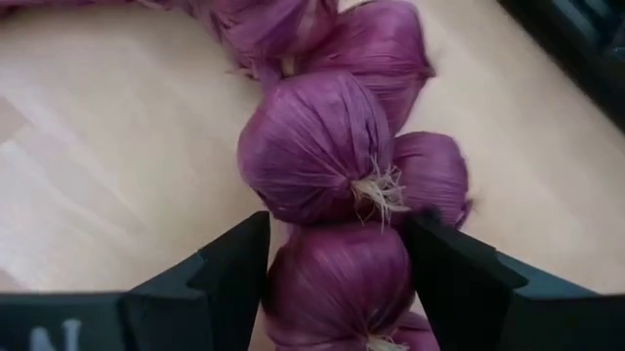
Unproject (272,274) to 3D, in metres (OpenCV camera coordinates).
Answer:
(-0.011, 0.029, 0.091)

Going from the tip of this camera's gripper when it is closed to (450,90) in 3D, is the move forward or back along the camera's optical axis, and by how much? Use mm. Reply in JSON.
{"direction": "forward", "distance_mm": 32}

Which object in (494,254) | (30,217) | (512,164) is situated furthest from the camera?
(512,164)

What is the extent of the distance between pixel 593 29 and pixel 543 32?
0.025 m

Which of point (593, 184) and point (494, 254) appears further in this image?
point (593, 184)

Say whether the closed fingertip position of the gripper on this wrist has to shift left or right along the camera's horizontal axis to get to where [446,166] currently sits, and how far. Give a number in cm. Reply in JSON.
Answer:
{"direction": "right", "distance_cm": 3.0}

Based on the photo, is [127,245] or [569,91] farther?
[569,91]

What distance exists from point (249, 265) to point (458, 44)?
133 millimetres

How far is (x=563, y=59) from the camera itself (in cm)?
15.0

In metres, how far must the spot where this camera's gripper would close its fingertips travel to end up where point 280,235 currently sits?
0.032

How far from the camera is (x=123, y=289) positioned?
0.389 ft

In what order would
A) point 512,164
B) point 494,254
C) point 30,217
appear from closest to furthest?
point 494,254
point 30,217
point 512,164

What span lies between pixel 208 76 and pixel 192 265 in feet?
0.278

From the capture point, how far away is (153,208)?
0.121 metres

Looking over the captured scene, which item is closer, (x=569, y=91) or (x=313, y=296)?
(x=313, y=296)

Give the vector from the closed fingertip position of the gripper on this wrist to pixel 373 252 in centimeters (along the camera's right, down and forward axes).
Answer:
(0.5, 0.1, -2.8)

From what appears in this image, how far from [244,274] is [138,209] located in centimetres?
6.9

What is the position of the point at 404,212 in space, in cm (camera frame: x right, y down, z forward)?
(2.7, 1.1, 9.3)

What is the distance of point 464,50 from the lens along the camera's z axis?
0.467 feet

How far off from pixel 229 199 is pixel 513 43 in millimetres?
148

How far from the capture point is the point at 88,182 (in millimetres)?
118

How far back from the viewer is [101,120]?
0.120 meters

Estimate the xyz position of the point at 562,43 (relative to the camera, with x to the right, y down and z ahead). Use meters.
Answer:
(0.121, -0.063, 0.150)

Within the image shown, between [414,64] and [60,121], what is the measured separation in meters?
0.129

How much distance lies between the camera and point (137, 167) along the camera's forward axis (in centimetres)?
12.1

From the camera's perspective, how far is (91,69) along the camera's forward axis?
0.120 m

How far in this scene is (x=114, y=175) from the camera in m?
0.120
